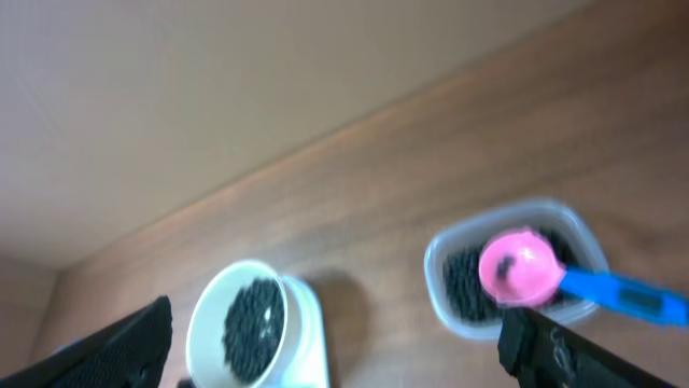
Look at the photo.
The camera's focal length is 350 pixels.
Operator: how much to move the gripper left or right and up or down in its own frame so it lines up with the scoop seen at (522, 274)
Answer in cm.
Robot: It's 18.7 centimetres right and 15.5 centimetres down.
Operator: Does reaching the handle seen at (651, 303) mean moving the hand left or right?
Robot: Easy: right.
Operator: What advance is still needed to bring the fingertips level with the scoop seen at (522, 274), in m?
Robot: It's 0.223 metres.
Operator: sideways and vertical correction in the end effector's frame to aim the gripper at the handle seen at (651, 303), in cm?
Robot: Shift 23.8 centimetres right and 11.6 centimetres down.
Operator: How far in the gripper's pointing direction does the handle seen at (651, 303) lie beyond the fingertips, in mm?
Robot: 136 millimetres along the approach axis.
